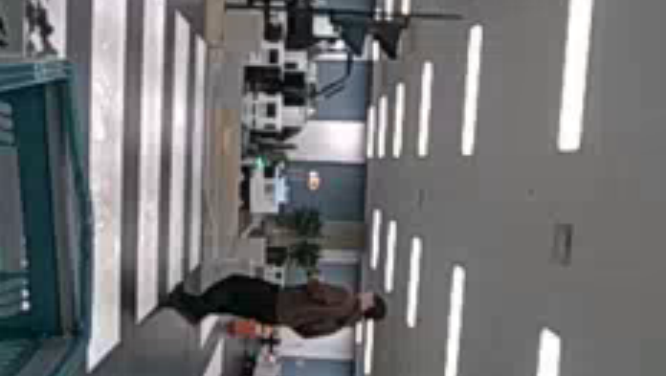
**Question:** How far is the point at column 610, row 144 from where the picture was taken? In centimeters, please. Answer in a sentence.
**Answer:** The depth of the point at column 610, row 144 is 366.4 centimeters.

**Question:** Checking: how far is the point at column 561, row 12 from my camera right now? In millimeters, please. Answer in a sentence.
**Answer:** The camera sees the point at column 561, row 12 at a depth of 4468 millimeters.

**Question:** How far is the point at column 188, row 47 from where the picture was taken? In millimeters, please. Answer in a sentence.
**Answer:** The point at column 188, row 47 sits 5258 millimeters from the camera.

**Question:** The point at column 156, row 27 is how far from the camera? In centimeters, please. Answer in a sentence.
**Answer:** Seen from the camera, the point at column 156, row 27 lies at a depth of 416.5 centimeters.

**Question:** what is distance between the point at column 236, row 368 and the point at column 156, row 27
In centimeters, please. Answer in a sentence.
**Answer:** As the crow flies, the point at column 236, row 368 to the point at column 156, row 27 is 808.5 centimeters.

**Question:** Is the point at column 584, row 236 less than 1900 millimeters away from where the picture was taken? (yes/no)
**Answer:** no

